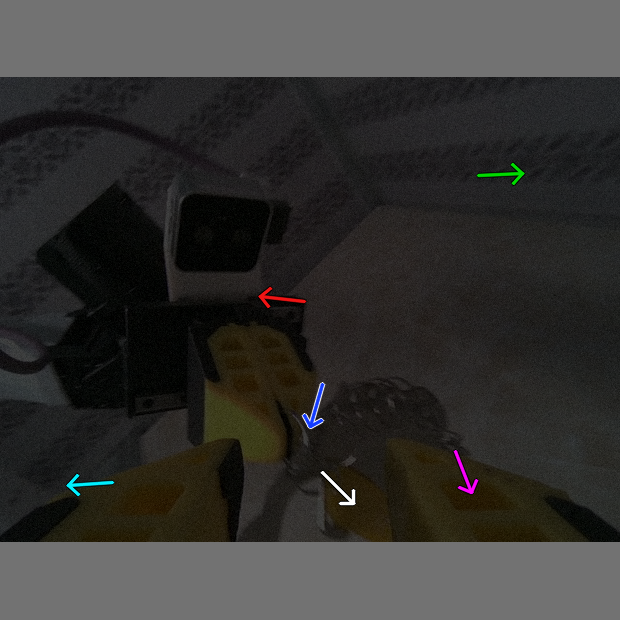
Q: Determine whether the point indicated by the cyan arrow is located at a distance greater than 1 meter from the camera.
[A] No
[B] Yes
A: [A]
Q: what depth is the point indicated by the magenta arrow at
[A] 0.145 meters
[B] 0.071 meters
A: [B]
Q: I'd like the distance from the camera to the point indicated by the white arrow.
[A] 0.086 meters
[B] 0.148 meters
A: [B]
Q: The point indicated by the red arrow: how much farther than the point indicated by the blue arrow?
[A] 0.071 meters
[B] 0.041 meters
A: [A]
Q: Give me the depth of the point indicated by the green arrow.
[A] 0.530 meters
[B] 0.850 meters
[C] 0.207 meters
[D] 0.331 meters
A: [A]
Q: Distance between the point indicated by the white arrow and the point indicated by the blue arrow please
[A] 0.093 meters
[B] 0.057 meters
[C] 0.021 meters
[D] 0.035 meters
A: [D]
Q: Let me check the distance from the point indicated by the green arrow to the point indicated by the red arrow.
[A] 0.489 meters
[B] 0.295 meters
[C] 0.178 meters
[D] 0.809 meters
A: [A]
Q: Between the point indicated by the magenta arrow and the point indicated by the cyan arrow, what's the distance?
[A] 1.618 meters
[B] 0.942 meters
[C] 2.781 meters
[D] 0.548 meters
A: [B]
